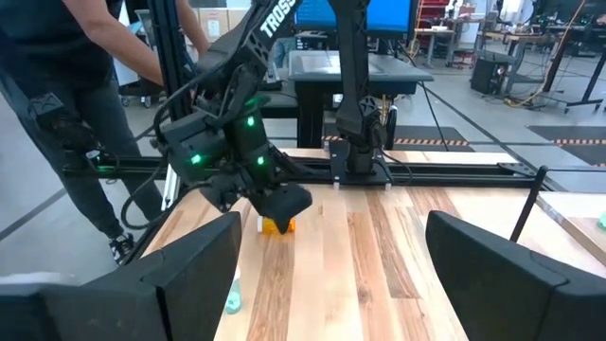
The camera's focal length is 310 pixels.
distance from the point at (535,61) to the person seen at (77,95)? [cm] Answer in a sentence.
A straight line from the point at (535,61) to the person seen at (77,95) would be 557.7cm long.
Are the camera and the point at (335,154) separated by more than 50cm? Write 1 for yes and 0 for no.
1
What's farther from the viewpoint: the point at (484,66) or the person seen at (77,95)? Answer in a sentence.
Of the point at (484,66) and the person seen at (77,95), the camera is farther from the point at (484,66).
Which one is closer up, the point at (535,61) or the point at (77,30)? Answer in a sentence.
Looking at the point at (535,61) and the point at (77,30), what sits nearer the lens is the point at (77,30).
